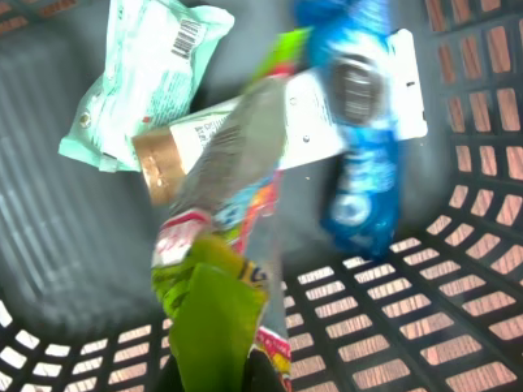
**Question:** Suppose the pale mint-green crinkly packet at [165, 34] moved straight down the image without any sideways drift. Would it end up in the left half of the frame?
**Answer:** yes

**Question:** Is the pale mint-green crinkly packet at [165, 34] neither right of the centre nor in the exact middle of the photo?
**Answer:** yes

